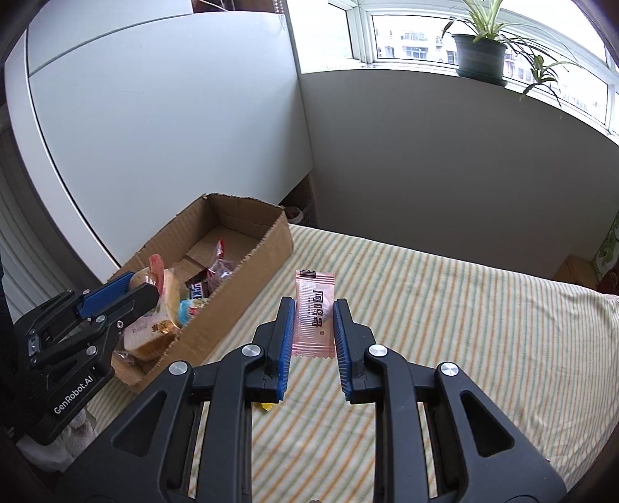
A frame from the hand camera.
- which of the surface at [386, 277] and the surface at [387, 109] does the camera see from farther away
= surface at [387, 109]
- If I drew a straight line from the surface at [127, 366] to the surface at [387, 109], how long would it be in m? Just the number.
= 0.709
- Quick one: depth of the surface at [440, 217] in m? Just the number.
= 0.644
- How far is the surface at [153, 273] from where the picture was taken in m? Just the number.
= 0.136
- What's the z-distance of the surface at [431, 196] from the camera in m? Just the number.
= 0.618
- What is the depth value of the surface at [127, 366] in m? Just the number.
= 0.175
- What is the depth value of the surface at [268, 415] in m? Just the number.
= 0.165
